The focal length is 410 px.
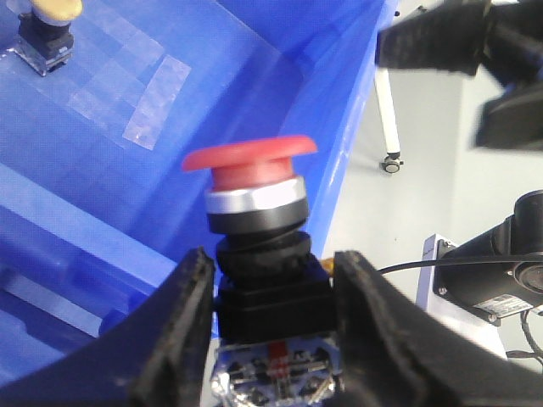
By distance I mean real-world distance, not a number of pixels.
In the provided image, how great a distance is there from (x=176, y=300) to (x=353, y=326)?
0.038 metres

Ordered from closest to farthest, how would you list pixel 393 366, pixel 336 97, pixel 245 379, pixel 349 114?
1. pixel 393 366
2. pixel 245 379
3. pixel 349 114
4. pixel 336 97

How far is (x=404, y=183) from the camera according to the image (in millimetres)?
1720

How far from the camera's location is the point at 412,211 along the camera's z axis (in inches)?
65.46

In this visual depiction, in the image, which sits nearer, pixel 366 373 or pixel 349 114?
pixel 366 373

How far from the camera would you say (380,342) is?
73mm

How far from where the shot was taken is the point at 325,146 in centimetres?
31.2

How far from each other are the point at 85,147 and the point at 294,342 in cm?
33.4

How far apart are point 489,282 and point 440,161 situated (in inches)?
60.55

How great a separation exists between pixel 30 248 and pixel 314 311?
0.155 meters

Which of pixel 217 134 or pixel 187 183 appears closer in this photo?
pixel 187 183

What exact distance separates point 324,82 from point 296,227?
36.9cm

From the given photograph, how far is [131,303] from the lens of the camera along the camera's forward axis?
245 millimetres

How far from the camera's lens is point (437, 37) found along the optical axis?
232 millimetres

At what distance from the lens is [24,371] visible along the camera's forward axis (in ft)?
0.525

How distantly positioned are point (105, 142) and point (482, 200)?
72.44 inches

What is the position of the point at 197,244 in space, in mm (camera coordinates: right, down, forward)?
(-70, 56, 389)

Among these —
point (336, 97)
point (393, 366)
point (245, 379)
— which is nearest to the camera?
point (393, 366)

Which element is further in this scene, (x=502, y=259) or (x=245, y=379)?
(x=502, y=259)

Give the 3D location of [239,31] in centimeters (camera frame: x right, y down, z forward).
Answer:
(-4.3, -20.1, 54.8)

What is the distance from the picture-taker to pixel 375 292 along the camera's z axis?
8.4 centimetres

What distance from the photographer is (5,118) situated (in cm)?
35.0

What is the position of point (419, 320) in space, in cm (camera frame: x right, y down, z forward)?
(2.6, 2.4, 7.4)
